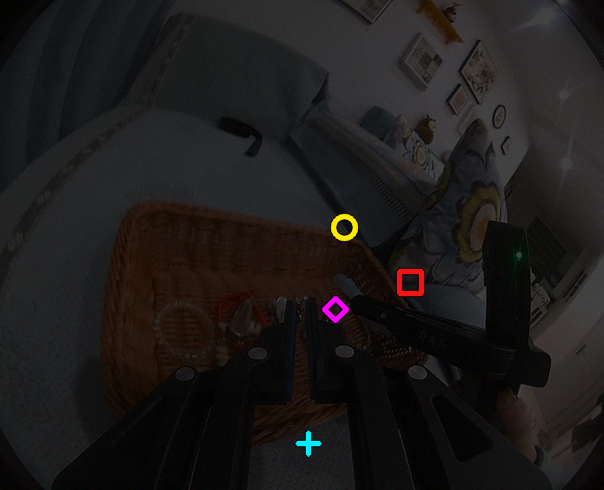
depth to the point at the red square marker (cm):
44
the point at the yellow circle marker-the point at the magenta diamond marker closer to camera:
point at the magenta diamond marker
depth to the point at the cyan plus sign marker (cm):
14
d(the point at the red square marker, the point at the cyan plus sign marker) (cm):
38
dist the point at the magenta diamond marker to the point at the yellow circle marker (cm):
33
